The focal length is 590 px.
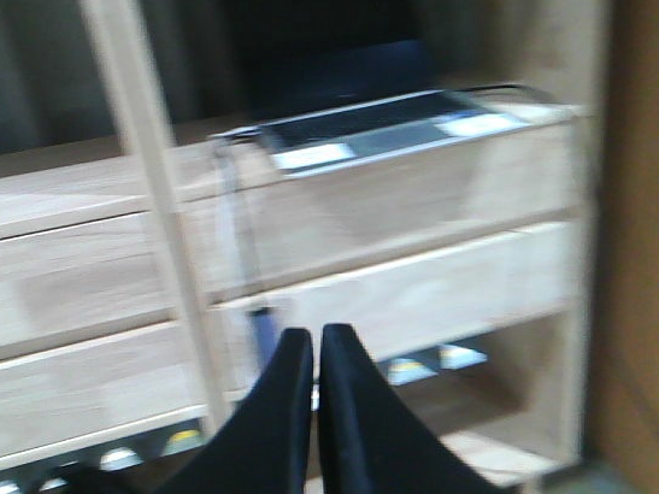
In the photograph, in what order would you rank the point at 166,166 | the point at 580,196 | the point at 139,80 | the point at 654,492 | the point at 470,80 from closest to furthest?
the point at 139,80 → the point at 166,166 → the point at 580,196 → the point at 470,80 → the point at 654,492

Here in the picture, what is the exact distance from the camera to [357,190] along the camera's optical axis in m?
0.689

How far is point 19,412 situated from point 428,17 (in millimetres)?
886

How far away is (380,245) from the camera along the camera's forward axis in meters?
0.735

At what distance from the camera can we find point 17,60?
93.0 centimetres

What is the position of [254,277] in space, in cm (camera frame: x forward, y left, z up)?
(69.7, 8.7, -3.6)

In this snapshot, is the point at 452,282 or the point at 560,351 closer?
the point at 452,282

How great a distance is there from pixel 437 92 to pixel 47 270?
0.601 m

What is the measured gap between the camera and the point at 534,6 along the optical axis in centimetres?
88.0

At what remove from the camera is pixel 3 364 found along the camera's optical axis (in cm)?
69.1

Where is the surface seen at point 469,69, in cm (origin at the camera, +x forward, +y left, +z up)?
(108.4, -25.6, 32.5)

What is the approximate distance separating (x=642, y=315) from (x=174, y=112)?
0.878m

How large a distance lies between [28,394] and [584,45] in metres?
0.835

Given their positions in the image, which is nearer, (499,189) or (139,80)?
(139,80)

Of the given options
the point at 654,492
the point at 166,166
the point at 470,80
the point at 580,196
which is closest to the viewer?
the point at 166,166

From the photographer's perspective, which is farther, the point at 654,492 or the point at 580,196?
the point at 654,492

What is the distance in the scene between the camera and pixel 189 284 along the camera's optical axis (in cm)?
68.2

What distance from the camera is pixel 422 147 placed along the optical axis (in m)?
0.681

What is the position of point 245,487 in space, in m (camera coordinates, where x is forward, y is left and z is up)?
(0.067, 0.009, -0.026)

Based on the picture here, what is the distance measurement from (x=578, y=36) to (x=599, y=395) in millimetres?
760

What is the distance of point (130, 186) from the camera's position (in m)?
0.722

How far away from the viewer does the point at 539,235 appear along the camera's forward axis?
0.792 meters

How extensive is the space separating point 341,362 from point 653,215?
1023 mm
